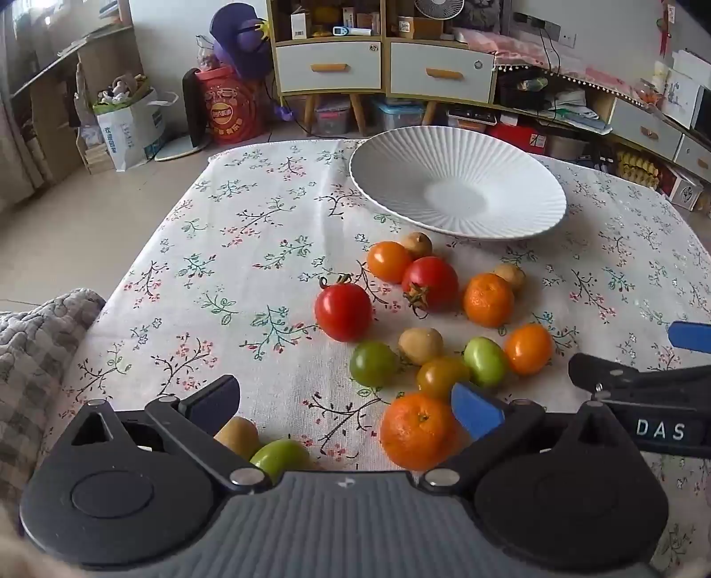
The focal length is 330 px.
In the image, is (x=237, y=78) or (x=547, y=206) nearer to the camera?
(x=547, y=206)

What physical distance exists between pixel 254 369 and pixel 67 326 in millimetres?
188

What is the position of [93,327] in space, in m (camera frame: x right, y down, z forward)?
(-0.224, 0.021, 0.232)

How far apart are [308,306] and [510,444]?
184mm

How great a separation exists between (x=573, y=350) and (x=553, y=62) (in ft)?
3.880

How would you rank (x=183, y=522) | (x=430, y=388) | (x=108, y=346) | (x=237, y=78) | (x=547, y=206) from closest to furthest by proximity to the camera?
1. (x=183, y=522)
2. (x=430, y=388)
3. (x=108, y=346)
4. (x=547, y=206)
5. (x=237, y=78)

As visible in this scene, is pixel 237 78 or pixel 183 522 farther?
pixel 237 78

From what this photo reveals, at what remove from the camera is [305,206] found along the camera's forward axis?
0.313 m

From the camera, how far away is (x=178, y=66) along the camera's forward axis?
3.555ft

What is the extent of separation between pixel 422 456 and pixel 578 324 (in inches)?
6.72

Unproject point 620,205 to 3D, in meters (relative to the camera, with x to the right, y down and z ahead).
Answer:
(0.377, -0.137, 0.323)

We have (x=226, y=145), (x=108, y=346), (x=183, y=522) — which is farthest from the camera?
(x=226, y=145)

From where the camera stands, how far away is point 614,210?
31.5 cm

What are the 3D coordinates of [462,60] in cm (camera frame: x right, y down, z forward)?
(38.9, -81.0, 82.7)

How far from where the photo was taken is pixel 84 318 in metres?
0.234

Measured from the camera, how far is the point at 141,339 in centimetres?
22.4

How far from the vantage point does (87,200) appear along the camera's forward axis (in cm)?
108.4

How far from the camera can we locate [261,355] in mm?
213

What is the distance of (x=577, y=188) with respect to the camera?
1.120 feet

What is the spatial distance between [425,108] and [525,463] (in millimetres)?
1265

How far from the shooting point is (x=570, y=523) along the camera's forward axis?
38 mm

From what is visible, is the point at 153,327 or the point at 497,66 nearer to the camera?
the point at 153,327

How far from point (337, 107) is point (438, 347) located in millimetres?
1164
